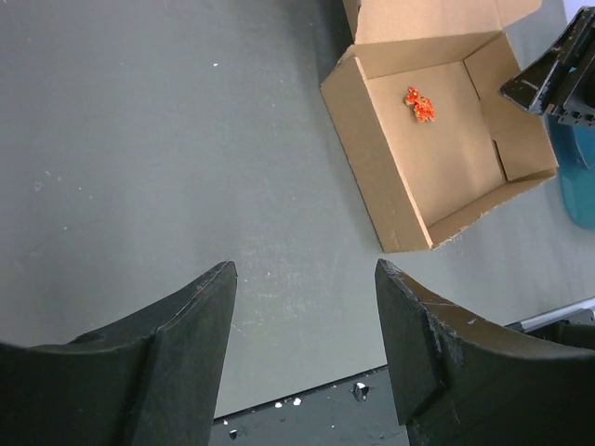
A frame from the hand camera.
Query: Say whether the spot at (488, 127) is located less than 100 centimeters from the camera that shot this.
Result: Yes
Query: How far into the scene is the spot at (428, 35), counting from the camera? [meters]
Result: 0.362
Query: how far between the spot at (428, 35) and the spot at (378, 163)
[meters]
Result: 0.149
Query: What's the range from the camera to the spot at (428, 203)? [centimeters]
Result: 41.4
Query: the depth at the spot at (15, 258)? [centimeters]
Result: 22.6
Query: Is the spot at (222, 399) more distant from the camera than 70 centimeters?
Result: No
